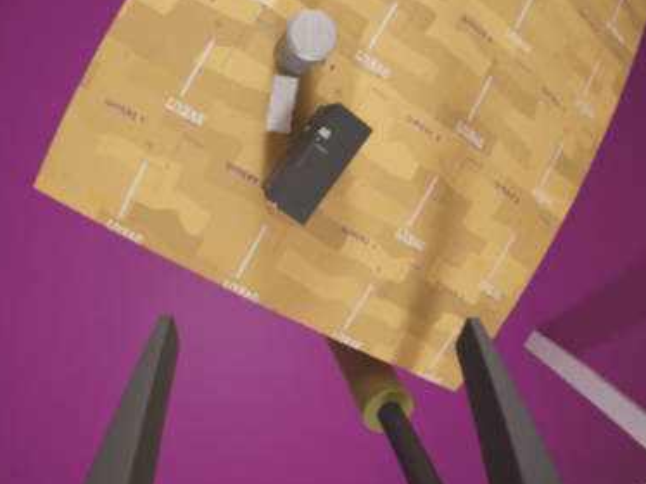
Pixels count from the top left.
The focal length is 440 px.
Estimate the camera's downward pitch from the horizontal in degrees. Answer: 70°.
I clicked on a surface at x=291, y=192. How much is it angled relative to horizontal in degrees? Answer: 0°.
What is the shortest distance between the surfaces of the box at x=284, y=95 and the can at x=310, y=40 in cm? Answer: 0.7 centimetres.
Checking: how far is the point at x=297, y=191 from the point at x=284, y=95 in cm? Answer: 12.4 centimetres.
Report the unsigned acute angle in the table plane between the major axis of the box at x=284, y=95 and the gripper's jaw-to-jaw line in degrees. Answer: 82°.
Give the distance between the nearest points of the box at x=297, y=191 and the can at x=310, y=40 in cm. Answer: 4.8 centimetres.
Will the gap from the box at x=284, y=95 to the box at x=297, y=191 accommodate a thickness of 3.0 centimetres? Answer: No.
